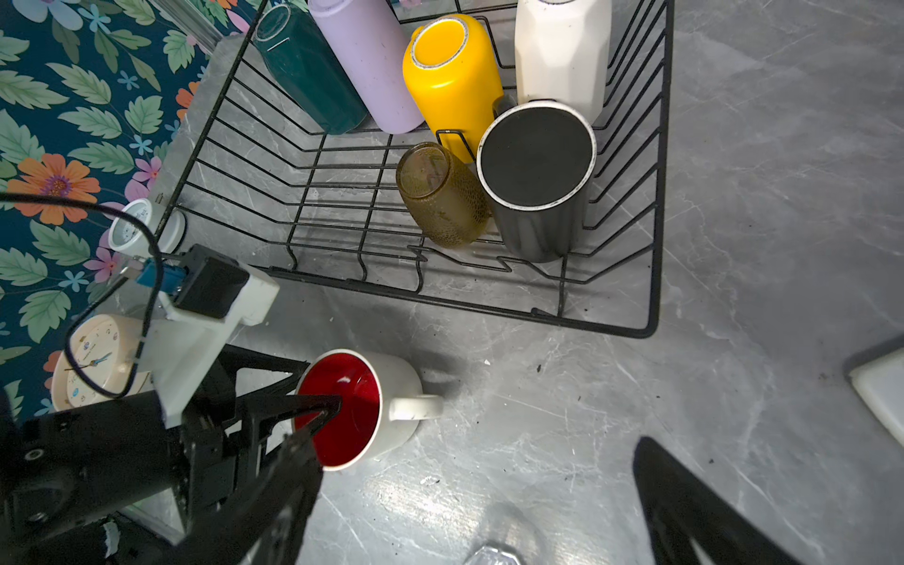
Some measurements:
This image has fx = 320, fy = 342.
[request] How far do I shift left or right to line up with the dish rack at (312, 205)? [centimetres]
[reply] Left: 21.0 centimetres.
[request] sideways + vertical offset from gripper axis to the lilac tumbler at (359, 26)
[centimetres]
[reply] Left: 9.8 centimetres / up: 14.4 centimetres.
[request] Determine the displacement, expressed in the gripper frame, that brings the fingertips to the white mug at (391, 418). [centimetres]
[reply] Left: 6.1 centimetres / down: 11.8 centimetres / forward: 11.0 centimetres.
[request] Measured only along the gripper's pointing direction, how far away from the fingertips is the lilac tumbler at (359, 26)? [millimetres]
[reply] 283 millimetres.
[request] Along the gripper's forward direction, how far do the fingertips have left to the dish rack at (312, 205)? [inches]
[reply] 14.0 inches.
